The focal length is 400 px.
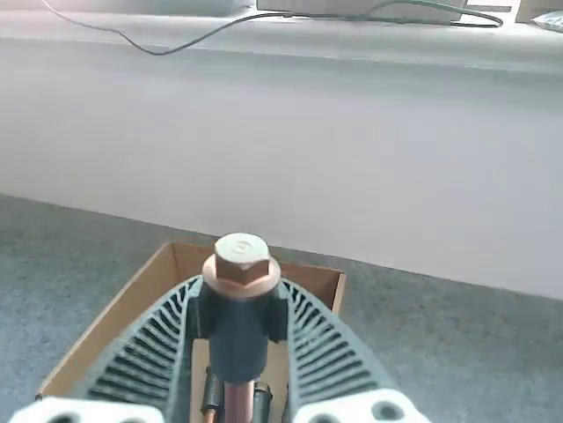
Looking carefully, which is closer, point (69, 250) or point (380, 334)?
point (380, 334)

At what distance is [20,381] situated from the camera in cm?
36.7

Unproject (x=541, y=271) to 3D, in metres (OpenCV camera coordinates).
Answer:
(0.266, 0.066, 0.399)

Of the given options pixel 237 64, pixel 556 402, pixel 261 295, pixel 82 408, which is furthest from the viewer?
pixel 237 64

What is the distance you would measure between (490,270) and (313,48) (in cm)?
29.2

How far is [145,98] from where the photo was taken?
18.09 inches

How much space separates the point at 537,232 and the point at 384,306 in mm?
159

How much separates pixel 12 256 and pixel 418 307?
50.4cm

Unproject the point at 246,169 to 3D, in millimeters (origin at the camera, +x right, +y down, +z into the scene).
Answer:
(-31, -41, 465)

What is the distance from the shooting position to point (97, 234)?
1.841 feet

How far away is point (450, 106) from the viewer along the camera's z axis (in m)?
0.35

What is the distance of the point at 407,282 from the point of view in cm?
44.6

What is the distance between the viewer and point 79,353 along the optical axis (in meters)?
0.31

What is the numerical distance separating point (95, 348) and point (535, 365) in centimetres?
37.4

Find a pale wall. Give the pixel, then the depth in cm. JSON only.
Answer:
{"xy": [352, 150], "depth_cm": 40.7}

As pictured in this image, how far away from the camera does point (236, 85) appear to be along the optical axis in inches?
16.25

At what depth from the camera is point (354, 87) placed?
37.1 cm
